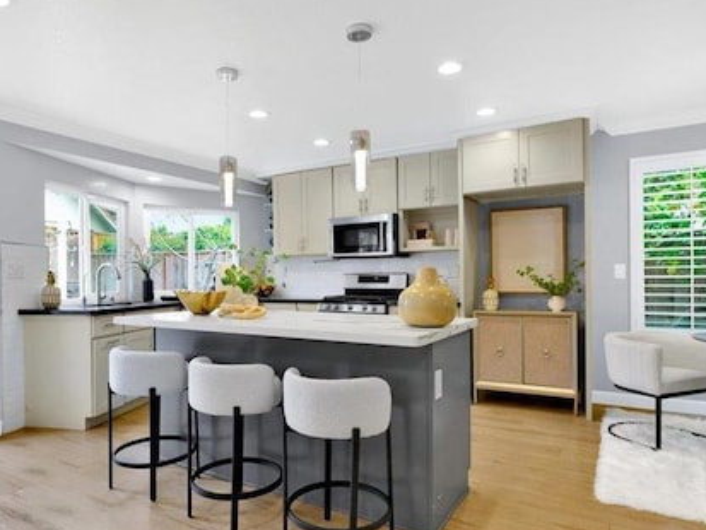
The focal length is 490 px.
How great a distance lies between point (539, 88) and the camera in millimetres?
3401

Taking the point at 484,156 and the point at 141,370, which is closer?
the point at 141,370

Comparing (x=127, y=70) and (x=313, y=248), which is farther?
(x=313, y=248)

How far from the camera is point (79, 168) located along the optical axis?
14.7 feet

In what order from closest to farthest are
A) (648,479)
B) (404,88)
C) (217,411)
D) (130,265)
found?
(217,411)
(648,479)
(404,88)
(130,265)

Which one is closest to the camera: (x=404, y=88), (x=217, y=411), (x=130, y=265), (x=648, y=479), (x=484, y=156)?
(x=217, y=411)

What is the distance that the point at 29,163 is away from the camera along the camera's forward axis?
3812 millimetres

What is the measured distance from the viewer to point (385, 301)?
5014 mm

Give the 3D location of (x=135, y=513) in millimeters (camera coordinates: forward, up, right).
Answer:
(2337, -1235, -1082)

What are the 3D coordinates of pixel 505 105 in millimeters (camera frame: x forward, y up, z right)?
(3732, 1200, 1132)

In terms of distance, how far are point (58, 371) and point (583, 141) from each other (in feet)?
14.7

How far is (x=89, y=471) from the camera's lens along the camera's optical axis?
112 inches

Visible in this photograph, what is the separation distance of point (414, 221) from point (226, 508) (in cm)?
343

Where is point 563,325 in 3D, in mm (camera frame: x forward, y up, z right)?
(4131, -505, 1734)

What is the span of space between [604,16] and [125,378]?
3.04 m

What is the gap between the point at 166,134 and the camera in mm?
4316

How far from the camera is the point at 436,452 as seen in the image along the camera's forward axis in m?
2.23

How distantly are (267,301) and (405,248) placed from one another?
1.73 metres

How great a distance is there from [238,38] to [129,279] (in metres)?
3.45

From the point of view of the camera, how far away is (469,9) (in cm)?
235

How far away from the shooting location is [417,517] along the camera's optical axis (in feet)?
7.25

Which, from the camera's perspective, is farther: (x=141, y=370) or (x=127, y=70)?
(x=127, y=70)

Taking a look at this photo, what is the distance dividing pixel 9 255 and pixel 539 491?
157 inches
